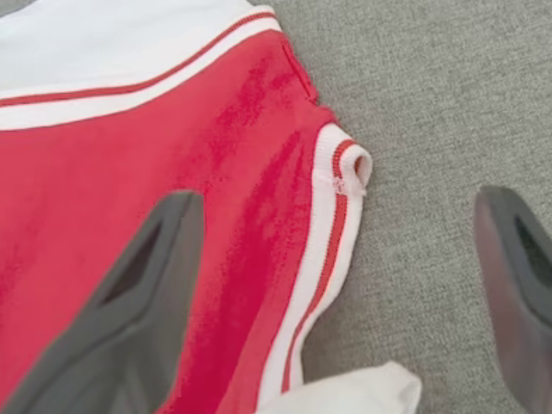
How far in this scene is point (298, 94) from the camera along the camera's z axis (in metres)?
0.23

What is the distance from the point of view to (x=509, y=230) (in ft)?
0.31

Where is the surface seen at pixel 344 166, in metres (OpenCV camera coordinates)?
(0.020, -0.012, 0.201)

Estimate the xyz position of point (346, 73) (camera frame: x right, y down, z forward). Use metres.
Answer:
(0.024, -0.046, 0.235)

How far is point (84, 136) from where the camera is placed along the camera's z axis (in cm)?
24.9

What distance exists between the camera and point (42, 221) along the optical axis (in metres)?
0.24

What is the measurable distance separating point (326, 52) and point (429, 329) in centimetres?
11.0

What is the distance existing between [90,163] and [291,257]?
0.281ft

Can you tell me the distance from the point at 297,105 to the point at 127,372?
15.2cm

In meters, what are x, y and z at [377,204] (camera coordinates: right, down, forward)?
(0.031, -0.001, 0.206)

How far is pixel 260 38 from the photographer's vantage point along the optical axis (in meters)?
0.24

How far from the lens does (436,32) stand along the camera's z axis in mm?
232

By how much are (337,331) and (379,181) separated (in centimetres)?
4.9

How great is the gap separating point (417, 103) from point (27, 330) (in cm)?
13.9

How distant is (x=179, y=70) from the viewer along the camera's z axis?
249 millimetres

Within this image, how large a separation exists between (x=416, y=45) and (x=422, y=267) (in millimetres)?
84

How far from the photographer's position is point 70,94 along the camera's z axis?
26.6cm

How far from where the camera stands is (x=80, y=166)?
24.3cm
